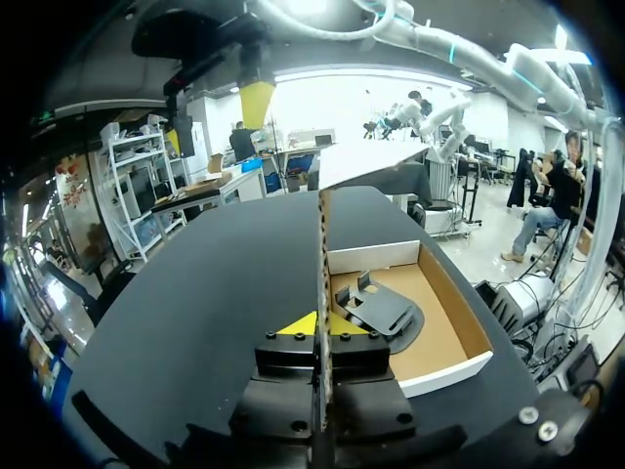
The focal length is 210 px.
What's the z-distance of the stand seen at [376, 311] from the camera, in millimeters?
The depth is 207 millimeters.

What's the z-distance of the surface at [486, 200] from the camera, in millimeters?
The depth is 2425 millimeters.

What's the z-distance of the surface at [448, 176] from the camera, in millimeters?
The depth is 1595 millimeters.

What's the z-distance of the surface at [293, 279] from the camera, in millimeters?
The depth is 312 millimeters.

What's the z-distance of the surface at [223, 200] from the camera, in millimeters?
The depth is 1278 millimeters.

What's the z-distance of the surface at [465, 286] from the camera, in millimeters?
The depth is 237 millimeters.

